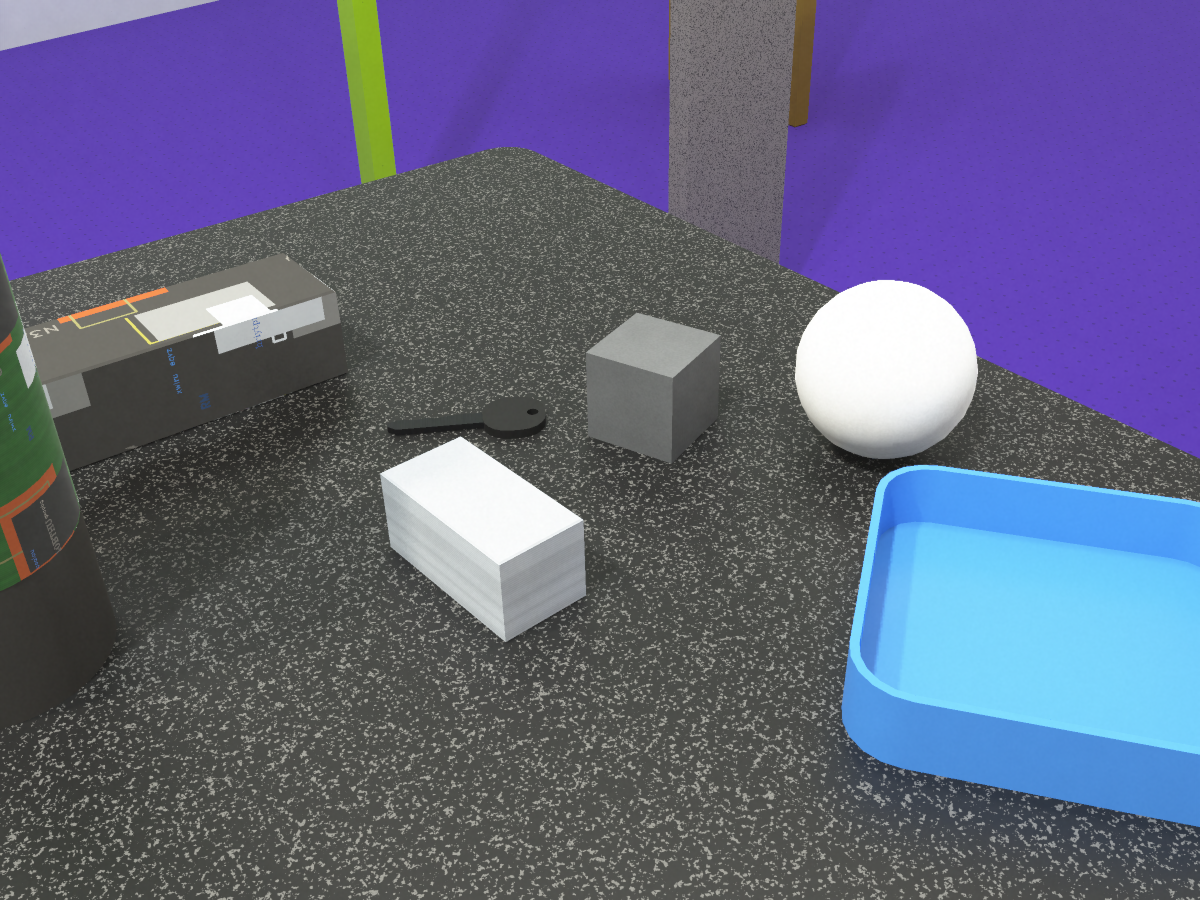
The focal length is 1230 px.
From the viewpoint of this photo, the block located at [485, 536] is 0.325 m away.
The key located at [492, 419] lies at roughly 0.419 m from the camera.
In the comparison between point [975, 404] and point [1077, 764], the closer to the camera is point [1077, 764].
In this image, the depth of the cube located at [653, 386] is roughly 0.388 m.
